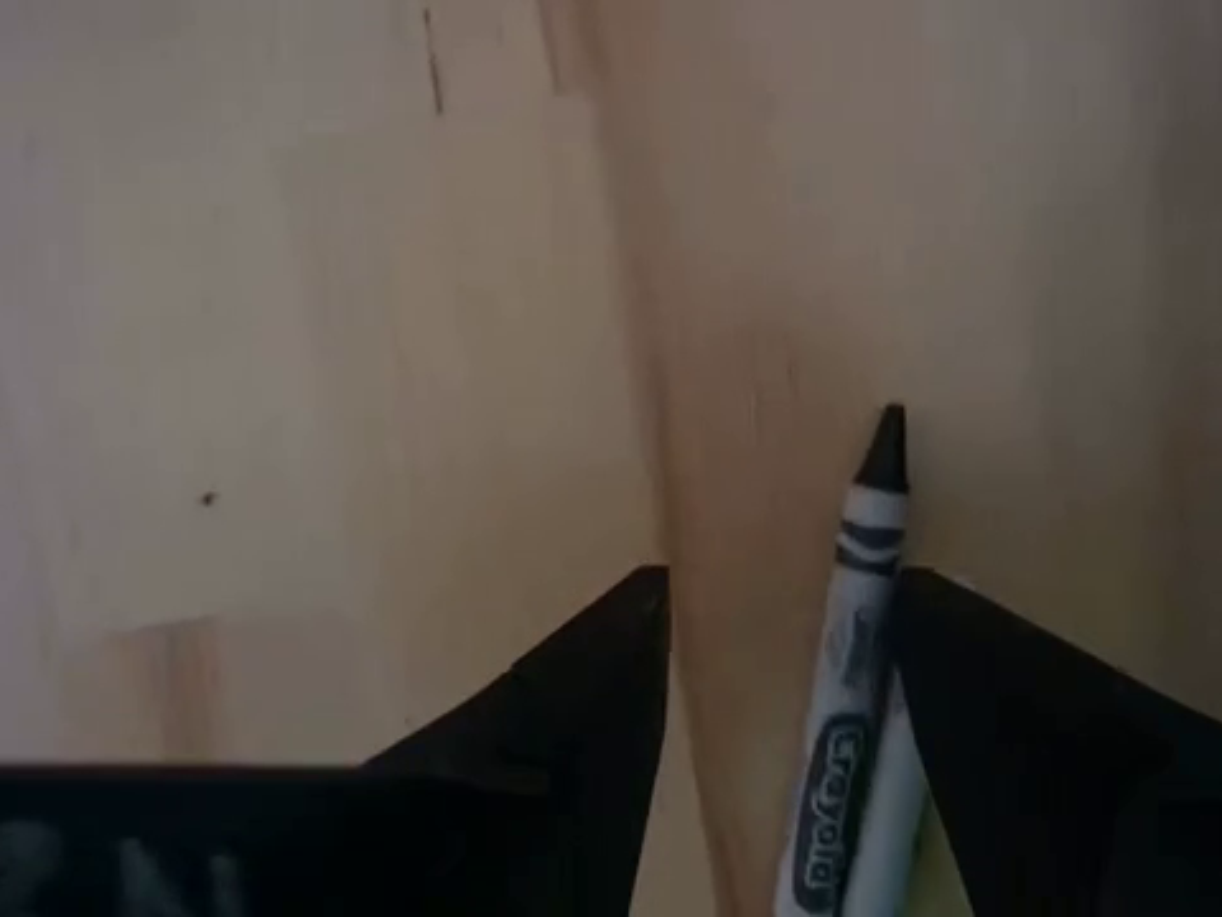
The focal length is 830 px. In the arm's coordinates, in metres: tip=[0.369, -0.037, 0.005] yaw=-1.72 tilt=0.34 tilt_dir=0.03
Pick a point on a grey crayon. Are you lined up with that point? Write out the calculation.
Grey crayon: at (846, 686)
Spot straight below the gripper: (790, 599)
Error right in the picture ~ 0.008 m
Error up in the picture ~ -0.012 m
Picture right, in the arm's axes = (cos(yaw), sin(yaw)) = (cos(-1.72), sin(-1.72)) = (-0.149, -0.989)
Picture up, in the arm's axes = (-sin(yaw), cos(yaw)) = (0.989, -0.149)
Move = error right * picture right + error up * picture up = 0.008 * (-0.149, -0.989) + (-0.012) * (0.989, -0.149) = (-0.013, -0.006) m
New position = tip + move = (0.369, -0.037) + (-0.013, -0.006) = (0.356, -0.043) m
Distance to move = sqrt((-0.013)**2 + (-0.006)**2) = 0.014 m
Lined up (within 0.02 m)? 0.014 < 0.02, so yes
